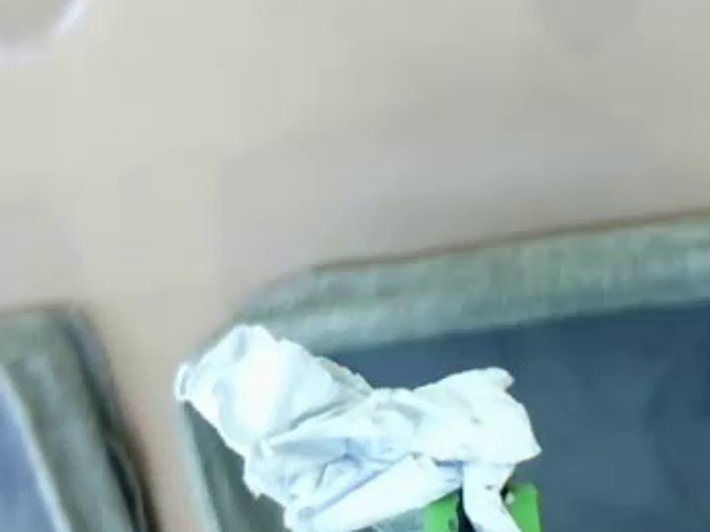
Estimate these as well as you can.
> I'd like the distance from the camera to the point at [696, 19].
Roughly 30.9 cm.
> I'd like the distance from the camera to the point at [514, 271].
Roughly 29.2 cm.
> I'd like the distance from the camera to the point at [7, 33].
Roughly 36.2 cm.
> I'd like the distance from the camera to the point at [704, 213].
Roughly 32.2 cm.
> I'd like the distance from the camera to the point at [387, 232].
Roughly 34.8 cm.
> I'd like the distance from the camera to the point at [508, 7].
Roughly 32.3 cm.
